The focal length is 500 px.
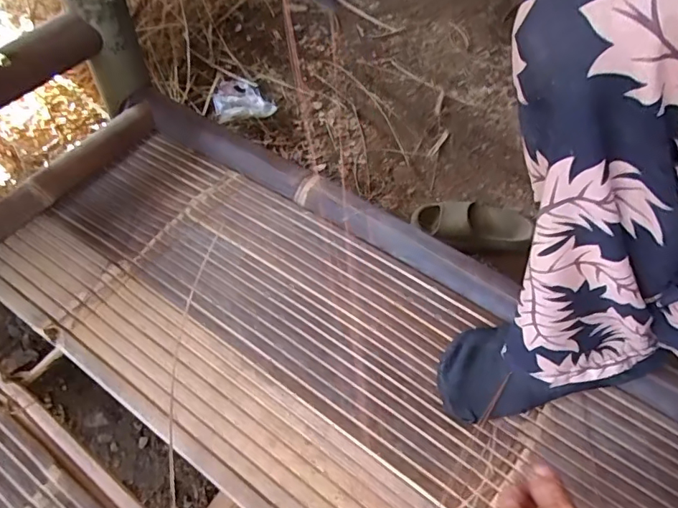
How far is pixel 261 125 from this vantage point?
119.7cm

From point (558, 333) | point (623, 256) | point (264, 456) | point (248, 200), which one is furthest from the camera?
point (248, 200)

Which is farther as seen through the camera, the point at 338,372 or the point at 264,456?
the point at 338,372

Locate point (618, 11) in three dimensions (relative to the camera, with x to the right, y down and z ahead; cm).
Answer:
(10.7, -9.3, 20.3)

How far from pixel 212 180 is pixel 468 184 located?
2.106 ft

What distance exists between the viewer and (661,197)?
10.23 inches

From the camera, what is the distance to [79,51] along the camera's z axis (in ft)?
2.27

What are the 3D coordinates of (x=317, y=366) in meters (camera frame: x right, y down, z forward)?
(-0.024, 0.121, 0.522)

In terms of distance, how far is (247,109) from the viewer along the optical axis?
3.949ft

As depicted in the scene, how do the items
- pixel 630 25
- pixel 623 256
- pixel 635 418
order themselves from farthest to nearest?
pixel 635 418
pixel 623 256
pixel 630 25

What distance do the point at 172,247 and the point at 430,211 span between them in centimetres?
59.5

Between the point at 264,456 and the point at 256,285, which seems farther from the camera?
the point at 256,285

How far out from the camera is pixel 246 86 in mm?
1296

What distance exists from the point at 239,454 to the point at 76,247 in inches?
13.40

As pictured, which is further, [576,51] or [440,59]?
[440,59]

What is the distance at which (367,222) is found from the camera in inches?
25.25

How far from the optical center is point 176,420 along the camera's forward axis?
18.69 inches

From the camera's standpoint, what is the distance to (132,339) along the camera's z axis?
53.0cm

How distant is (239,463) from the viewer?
1.503 feet

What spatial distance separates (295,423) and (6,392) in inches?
11.80

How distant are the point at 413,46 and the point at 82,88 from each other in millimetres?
860

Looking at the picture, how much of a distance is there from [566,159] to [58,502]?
48.8cm

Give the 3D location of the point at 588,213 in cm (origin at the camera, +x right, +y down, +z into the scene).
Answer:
(13.7, -2.2, 28.3)
